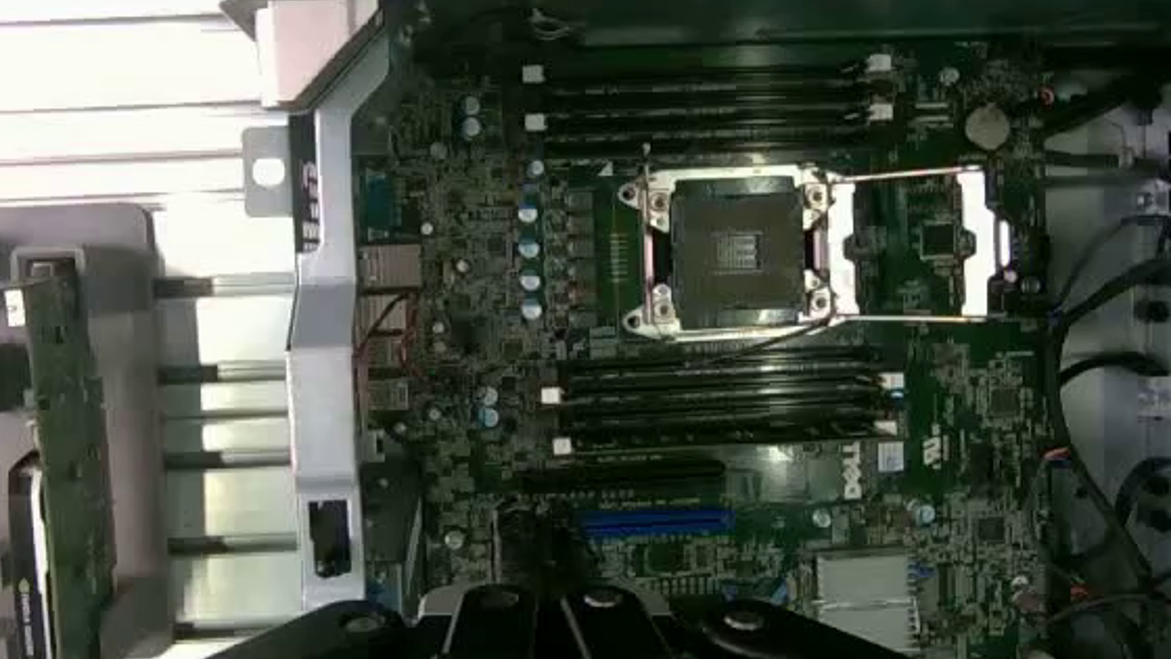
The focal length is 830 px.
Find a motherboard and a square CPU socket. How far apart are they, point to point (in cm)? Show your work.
Motherboard: at (703, 312), depth ≈ 36.1 cm
Square CPU socket: at (737, 233), depth ≈ 36.0 cm
Gap in the image plane ≈ 3.8 cm
Depth gap = 36.1 - 36.0 = 0.1 cm
Straight-line distance = √(gap in the image plane² + depth gap²) = √(3.8² + 0.1²) = 3.8 cm
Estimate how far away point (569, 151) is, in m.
0.357
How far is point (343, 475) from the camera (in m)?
0.210
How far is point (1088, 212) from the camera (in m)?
0.375
